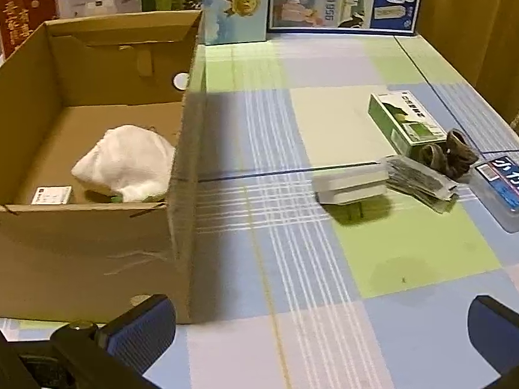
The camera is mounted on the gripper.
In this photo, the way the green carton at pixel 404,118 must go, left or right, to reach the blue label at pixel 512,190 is right.
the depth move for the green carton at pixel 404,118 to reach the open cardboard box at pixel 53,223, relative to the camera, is closer
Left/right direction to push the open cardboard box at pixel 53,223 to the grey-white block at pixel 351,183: right.
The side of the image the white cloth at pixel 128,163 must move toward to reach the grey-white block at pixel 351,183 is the right.
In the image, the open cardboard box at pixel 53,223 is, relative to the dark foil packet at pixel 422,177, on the left.
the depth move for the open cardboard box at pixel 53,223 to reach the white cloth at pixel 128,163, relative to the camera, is farther
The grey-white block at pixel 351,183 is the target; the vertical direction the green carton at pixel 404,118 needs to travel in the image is down.
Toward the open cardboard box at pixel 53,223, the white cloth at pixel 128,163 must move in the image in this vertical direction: down.
